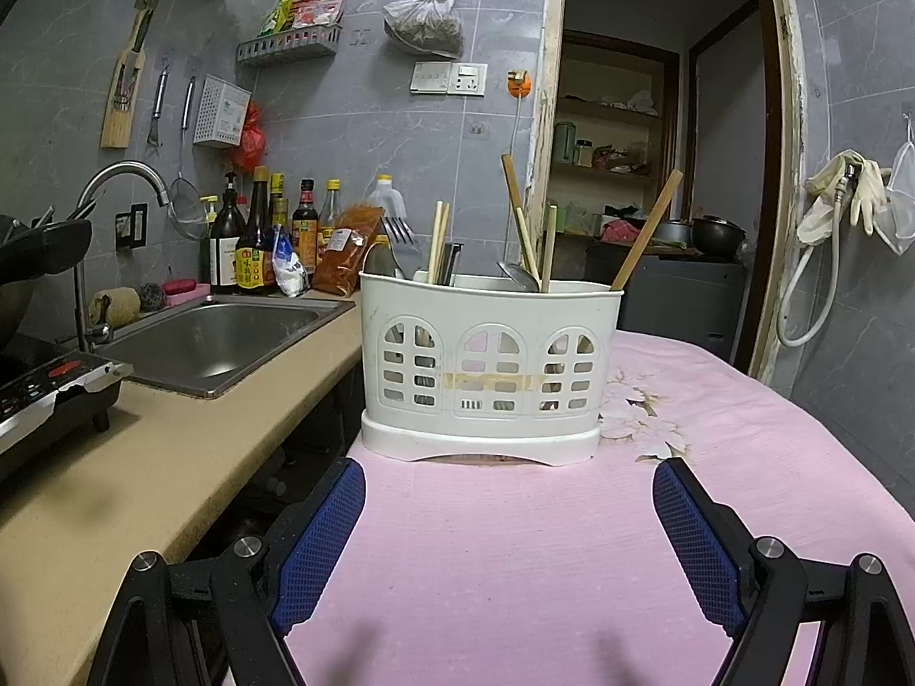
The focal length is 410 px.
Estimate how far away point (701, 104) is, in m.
1.608
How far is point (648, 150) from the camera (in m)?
2.004
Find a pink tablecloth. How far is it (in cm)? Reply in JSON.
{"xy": [516, 567], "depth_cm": 18.5}
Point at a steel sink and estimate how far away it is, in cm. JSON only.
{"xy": [214, 337], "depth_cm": 64.2}
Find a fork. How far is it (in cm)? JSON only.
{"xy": [401, 239], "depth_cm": 81.0}
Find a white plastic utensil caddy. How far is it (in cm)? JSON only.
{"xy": [490, 364], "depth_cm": 26.0}
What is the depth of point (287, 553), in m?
0.066
